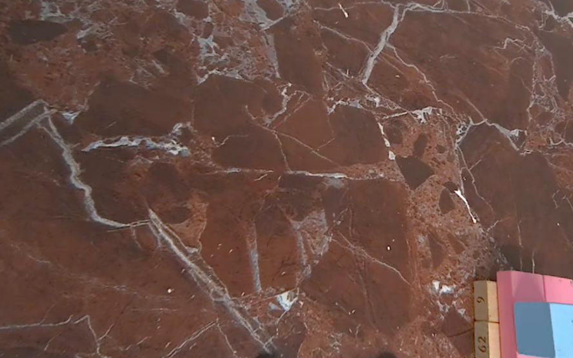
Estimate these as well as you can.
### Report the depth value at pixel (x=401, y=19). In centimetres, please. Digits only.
34.2

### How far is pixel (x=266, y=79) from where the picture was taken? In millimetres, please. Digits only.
294

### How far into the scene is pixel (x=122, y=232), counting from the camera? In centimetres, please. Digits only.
25.0

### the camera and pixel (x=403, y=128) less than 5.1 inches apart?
no

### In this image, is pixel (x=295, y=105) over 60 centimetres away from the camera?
no

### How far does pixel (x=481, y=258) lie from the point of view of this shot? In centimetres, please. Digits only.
31.6

